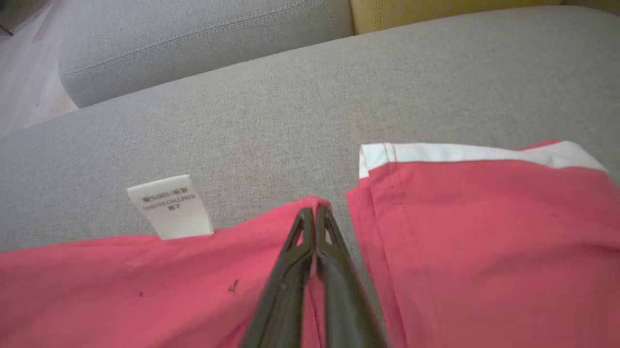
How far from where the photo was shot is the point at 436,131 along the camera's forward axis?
182 millimetres

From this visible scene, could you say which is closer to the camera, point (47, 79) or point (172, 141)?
point (172, 141)

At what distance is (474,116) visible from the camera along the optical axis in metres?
0.181

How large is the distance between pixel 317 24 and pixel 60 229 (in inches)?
16.45

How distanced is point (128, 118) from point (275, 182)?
229mm

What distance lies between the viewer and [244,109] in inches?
9.47

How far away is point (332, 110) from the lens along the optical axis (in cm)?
21.3

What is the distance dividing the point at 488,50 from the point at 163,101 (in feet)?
1.136

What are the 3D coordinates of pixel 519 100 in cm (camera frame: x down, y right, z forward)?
(-7.3, 16.3, 18.1)

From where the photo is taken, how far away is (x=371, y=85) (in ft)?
0.713

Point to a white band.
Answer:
(462,152)

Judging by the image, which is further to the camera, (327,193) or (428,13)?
(428,13)

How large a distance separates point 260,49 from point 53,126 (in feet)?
1.084

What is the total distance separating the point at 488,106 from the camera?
18.3 centimetres

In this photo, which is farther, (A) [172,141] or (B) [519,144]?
(A) [172,141]

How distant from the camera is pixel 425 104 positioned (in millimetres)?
194

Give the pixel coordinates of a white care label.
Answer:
(169, 208)

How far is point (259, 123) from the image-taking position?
227 mm

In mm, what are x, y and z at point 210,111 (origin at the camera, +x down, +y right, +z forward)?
(-86, -105, 251)
